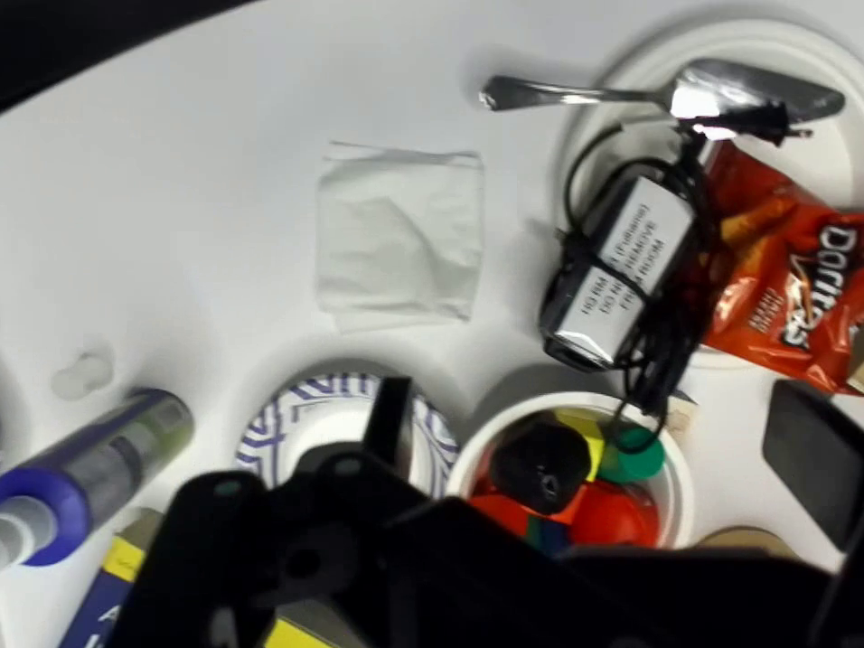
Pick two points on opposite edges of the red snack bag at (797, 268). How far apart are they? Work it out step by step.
Physical size: about 10.2 cm
Edges: (763, 365), (821, 203)
Size in the image = sqrt((821 - 763)^2 + (365 - 203)^2) = 172 px
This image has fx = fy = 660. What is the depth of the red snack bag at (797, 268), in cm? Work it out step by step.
Depth = focal length * physical size / size in the image = 660 * 10.2 / 172 = 39.1 cm
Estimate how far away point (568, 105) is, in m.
0.421
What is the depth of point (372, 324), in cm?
44.1
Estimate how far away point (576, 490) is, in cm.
37.8
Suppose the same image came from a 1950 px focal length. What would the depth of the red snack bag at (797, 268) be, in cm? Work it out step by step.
Depth = focal length * physical size / size in the image = 1950 * 10.2 / 172 = 115.6 cm
